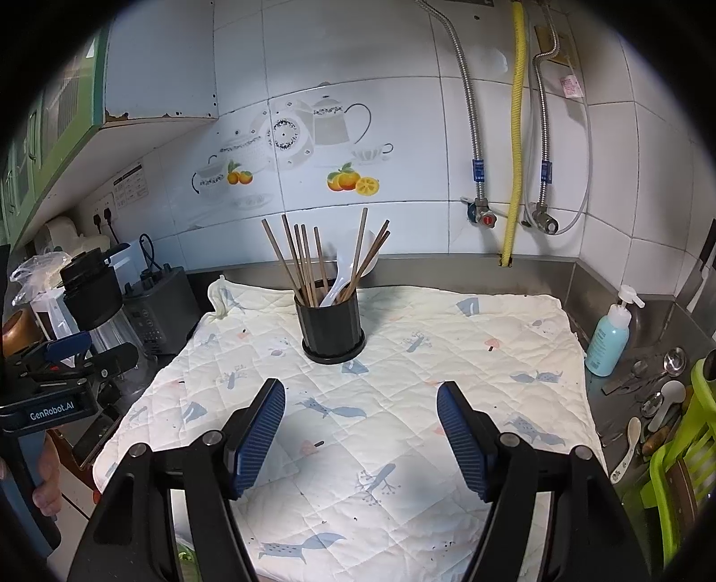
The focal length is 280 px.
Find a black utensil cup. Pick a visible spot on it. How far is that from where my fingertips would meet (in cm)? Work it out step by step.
Where the fingertips would meet: at (361, 384), depth ≈ 12.9 cm
Black utensil cup: at (334, 338), depth ≈ 43.8 cm
Forward = object depth - fingertip depth = 43.8 - 12.9 = 30.9 cm
Right of the fingertips ≈ -4.1 cm
Down from the fingertips ≈ 1.1 cm
Total distance = √(forward² + right² + down²) = √(30.9² + (-4.1)² + 1.1²) = 31.2 cm
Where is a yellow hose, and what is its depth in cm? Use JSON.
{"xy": [513, 213], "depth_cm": 44.7}
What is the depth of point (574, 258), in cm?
47.2
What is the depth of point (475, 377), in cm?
39.1
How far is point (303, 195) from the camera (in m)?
0.512
